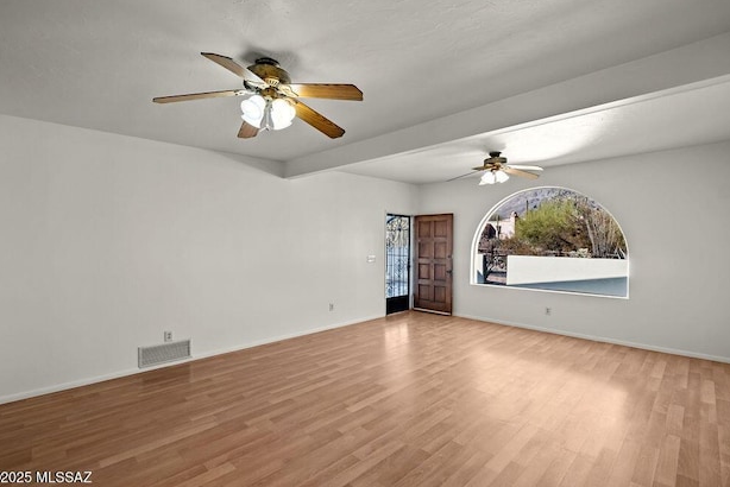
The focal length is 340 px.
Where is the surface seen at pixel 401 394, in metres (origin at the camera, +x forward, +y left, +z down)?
(3.21, -0.35, 1.44)

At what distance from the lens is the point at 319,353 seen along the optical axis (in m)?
4.41

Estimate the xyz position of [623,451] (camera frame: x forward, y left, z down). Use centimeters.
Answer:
(235, -181, 146)

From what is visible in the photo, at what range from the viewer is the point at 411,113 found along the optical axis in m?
3.05

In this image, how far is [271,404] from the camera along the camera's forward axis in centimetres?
305

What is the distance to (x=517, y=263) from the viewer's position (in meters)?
6.69

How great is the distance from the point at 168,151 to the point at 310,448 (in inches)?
142

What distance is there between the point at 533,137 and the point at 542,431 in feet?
9.73

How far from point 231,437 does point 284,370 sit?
134cm

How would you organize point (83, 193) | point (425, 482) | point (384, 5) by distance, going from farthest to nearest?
point (83, 193), point (425, 482), point (384, 5)

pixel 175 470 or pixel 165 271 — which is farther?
pixel 165 271

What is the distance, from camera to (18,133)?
319cm

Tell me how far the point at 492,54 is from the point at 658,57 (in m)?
1.01

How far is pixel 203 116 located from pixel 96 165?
4.65 ft

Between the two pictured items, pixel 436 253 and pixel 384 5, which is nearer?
pixel 384 5

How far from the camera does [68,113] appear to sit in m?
3.09

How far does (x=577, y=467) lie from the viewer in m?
2.18

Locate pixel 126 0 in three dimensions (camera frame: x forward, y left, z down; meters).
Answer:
(1.62, 1.13, -1.15)

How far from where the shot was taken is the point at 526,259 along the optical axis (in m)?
6.66

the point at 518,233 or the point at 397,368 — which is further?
the point at 518,233

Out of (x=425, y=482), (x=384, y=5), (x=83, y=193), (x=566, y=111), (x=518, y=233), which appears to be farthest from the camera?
(x=518, y=233)

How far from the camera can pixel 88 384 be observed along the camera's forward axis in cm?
350

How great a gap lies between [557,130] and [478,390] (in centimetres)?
280
